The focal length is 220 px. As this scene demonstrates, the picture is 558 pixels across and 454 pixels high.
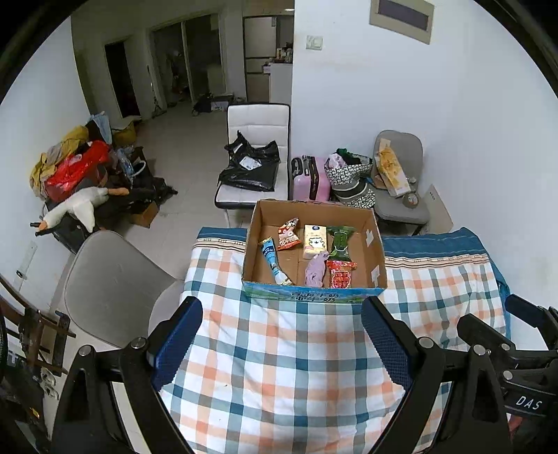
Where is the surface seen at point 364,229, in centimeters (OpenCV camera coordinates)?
(26.9, -2.6, 64.5)

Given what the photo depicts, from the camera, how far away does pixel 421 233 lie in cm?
128.4

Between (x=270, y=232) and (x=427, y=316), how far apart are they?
55.9cm

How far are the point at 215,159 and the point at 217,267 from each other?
202.3cm

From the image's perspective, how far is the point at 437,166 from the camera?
1.093 metres

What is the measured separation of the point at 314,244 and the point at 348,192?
0.760 m

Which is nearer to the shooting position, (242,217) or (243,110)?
(243,110)

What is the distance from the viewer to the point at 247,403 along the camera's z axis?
14.60 inches

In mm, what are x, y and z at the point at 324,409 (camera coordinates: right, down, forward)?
(102, 395, 368)

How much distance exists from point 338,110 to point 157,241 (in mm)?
1666

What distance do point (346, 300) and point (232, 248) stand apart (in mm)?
361

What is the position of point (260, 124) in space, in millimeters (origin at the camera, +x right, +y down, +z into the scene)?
(-127, -726, 1238)

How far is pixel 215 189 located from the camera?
194.4 centimetres

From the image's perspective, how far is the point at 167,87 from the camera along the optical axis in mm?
3440

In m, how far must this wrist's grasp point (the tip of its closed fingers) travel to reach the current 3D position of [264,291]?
0.372

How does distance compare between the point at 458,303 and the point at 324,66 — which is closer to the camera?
the point at 458,303

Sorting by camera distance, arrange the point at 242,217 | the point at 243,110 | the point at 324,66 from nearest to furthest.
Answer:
the point at 324,66
the point at 243,110
the point at 242,217

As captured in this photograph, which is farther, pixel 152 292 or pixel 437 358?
pixel 152 292

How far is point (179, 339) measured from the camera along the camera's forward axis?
0.080m

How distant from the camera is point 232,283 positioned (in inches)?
22.28

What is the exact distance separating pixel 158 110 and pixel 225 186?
3.929 m

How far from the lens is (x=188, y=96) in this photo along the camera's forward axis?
383.9 cm

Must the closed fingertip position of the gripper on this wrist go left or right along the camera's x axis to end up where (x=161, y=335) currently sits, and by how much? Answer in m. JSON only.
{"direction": "left", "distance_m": 0.050}

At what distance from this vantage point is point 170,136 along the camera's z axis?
2717mm

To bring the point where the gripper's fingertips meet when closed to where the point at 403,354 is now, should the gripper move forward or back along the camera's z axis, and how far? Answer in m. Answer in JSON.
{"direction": "back", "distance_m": 0.065}

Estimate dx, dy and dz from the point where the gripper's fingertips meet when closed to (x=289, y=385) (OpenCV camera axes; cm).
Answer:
(2.3, 30.3, 27.4)

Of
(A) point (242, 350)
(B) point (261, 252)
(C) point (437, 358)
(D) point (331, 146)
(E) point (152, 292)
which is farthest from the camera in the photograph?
(D) point (331, 146)
